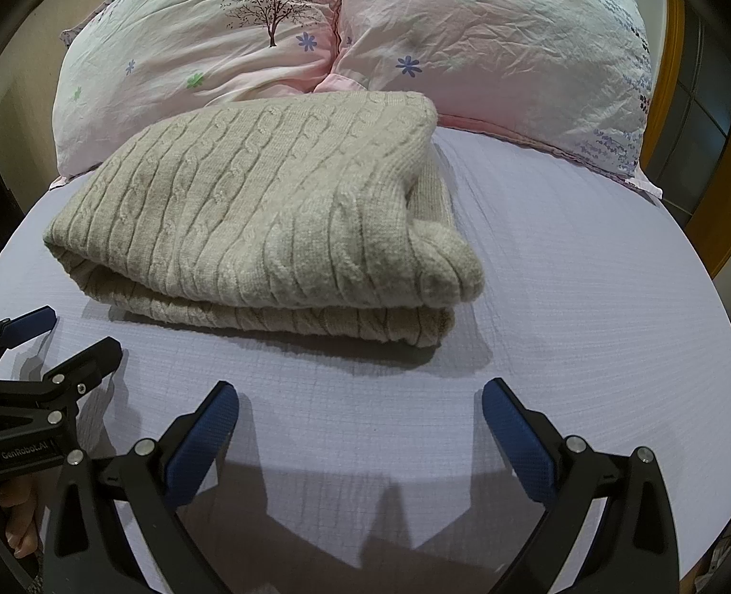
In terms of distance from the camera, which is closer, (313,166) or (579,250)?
(313,166)

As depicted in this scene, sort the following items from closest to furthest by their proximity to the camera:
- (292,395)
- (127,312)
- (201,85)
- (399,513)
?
(399,513), (292,395), (127,312), (201,85)

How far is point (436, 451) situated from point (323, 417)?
4.3 cm

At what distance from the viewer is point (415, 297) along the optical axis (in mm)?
95

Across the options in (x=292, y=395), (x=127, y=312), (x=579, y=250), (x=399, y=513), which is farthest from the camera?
(x=579, y=250)

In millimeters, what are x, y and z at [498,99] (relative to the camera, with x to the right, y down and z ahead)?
(140, -209, 235)

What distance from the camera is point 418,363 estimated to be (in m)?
0.11

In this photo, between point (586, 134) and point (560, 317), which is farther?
point (586, 134)

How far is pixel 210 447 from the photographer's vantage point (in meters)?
0.07

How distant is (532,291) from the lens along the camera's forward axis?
134 millimetres

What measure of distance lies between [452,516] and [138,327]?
17.5 centimetres

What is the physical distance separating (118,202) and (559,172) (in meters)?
0.36

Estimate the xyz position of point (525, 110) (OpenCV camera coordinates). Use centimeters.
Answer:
(17.4, -20.4, 23.7)

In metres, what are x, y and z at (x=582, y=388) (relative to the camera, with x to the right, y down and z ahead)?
(0.098, 0.040, 0.102)

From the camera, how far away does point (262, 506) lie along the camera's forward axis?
3.14 inches

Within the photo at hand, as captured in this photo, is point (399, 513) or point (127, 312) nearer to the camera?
point (399, 513)

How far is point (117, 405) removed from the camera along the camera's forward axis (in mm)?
97

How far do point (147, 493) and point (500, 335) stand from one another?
5.38 inches

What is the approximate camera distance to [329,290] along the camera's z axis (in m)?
0.09

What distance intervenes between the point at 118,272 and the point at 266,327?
8.7 centimetres

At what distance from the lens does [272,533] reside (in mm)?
74

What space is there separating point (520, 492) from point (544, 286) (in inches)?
4.09

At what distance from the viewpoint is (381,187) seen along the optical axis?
3.53 inches
